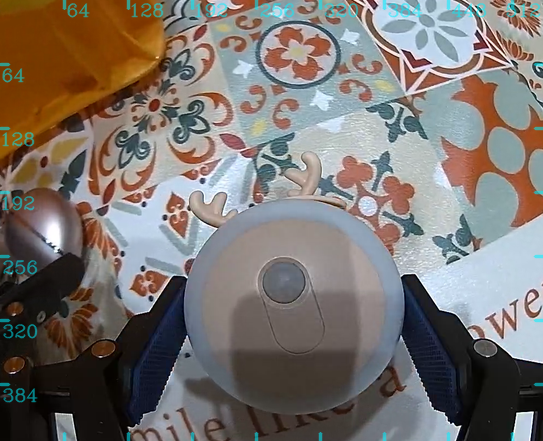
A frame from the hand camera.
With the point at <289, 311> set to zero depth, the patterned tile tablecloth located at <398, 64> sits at 8 cm.
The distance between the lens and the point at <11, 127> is 18 cm.
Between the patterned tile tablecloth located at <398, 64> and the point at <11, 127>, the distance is 27 cm.
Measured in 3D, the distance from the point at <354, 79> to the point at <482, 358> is 16 cm.
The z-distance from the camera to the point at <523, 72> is 16 cm.
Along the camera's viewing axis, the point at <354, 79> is 18 cm out.
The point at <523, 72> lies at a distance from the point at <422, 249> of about 15 cm.
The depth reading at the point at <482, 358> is 7 cm.
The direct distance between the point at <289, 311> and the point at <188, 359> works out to 9 cm.
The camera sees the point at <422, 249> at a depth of 15 cm.
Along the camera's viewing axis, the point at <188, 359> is 16 cm out.
